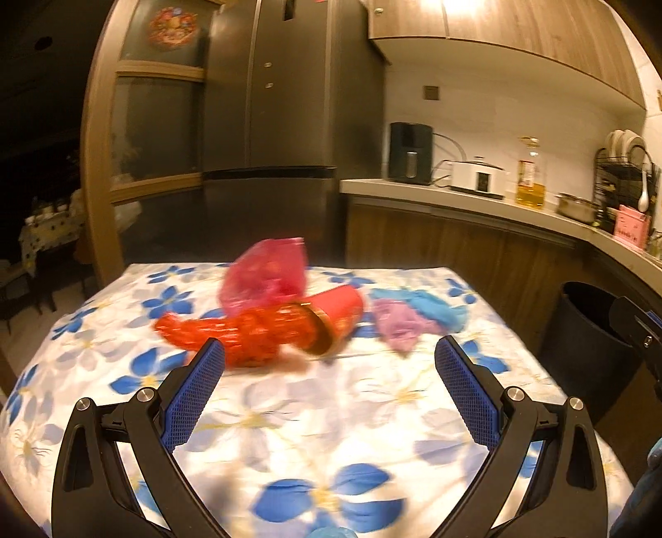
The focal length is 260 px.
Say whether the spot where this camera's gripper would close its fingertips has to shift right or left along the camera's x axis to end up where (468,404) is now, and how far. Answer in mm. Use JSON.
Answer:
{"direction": "right", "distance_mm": 50}

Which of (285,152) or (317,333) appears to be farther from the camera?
(285,152)

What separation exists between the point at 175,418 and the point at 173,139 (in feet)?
4.563

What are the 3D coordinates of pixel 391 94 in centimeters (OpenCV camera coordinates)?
(34.8, -99.2, 116.9)

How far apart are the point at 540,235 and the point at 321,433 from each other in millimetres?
904

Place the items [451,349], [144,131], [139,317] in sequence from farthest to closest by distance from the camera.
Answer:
[144,131]
[139,317]
[451,349]

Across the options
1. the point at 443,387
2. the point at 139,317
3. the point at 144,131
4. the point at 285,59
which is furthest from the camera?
the point at 144,131

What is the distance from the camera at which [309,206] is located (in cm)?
88.1

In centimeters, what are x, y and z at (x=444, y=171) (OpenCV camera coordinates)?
(58.1, -50.3, 113.1)

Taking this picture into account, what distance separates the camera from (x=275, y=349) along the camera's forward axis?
0.765ft

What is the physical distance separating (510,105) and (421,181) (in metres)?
0.739

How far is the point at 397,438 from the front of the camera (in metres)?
0.172

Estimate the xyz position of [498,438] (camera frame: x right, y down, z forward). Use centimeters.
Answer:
(5.0, 5.0, 5.1)

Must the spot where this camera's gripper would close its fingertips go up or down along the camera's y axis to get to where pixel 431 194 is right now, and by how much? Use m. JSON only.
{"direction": "up", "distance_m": 0.292}

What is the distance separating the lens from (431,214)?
2.698 ft

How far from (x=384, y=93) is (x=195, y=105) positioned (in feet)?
3.362

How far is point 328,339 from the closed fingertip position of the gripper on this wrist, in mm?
115

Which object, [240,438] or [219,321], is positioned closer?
[240,438]

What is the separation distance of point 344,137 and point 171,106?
90.0 cm

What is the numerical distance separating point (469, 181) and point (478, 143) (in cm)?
38.5

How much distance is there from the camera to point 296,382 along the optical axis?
0.752 ft

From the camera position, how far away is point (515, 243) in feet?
2.315

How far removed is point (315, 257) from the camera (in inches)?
37.25

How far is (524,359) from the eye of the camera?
10.38 inches

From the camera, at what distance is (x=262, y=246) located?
0.957 feet

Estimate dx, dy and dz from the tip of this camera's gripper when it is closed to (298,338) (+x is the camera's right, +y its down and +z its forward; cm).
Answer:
(-2.9, 2.8, 9.8)

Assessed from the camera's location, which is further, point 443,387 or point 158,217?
point 158,217
